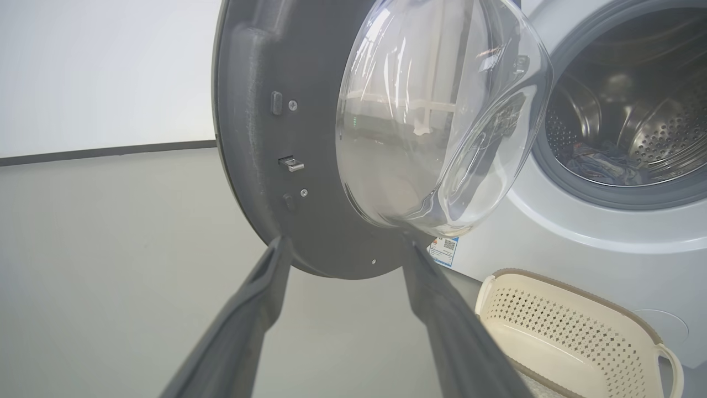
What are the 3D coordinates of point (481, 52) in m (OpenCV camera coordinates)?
(0.116, -0.125, 0.237)

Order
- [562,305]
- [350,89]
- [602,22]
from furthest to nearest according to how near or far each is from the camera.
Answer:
[562,305]
[602,22]
[350,89]

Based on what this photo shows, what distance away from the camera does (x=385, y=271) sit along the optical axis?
36.7 cm

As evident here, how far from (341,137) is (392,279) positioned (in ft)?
1.70

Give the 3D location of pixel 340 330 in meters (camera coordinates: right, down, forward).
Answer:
(-0.023, 0.281, 0.543)

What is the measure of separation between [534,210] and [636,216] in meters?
0.15

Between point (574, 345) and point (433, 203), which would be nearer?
point (433, 203)

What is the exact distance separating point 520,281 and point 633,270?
0.591 feet

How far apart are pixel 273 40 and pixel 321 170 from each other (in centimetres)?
10.2

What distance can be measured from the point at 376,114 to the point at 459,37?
10.0 cm

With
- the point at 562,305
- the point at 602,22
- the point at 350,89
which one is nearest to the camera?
the point at 350,89

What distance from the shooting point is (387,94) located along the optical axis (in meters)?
0.21

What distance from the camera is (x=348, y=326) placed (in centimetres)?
55.3

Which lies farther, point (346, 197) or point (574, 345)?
point (574, 345)

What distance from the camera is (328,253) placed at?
27.4 cm

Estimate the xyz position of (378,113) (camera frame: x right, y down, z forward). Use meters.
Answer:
(0.021, -0.064, 0.217)

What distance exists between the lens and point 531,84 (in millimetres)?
275

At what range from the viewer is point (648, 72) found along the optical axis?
566 millimetres

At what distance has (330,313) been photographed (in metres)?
0.58

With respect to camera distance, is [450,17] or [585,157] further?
[585,157]

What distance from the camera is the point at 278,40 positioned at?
6.60 inches

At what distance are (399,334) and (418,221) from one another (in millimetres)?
385

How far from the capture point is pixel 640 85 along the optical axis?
58.6cm
